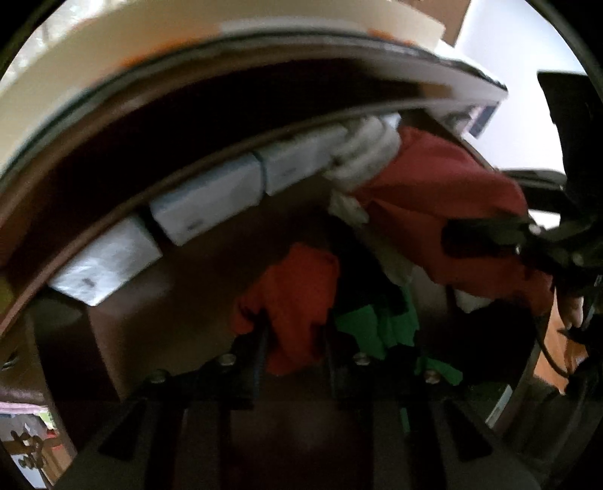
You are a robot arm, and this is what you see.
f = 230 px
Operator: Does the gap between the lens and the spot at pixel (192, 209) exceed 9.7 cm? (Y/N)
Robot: Y
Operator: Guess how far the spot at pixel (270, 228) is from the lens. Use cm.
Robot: 20.4 cm
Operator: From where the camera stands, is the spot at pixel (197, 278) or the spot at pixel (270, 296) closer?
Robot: The spot at pixel (270, 296)
